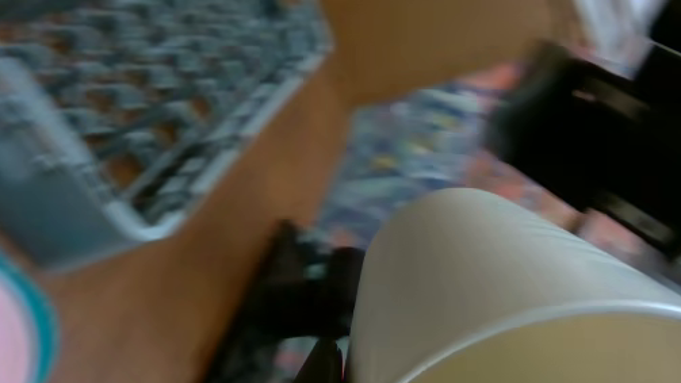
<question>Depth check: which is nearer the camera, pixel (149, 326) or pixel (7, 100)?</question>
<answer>pixel (7, 100)</answer>
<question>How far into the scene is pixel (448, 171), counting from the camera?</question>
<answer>96.3 cm</answer>
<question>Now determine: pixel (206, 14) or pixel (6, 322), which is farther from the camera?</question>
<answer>pixel (206, 14)</answer>
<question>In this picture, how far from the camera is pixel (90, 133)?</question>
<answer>38.1 cm</answer>
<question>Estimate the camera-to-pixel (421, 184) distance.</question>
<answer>100.0 cm</answer>
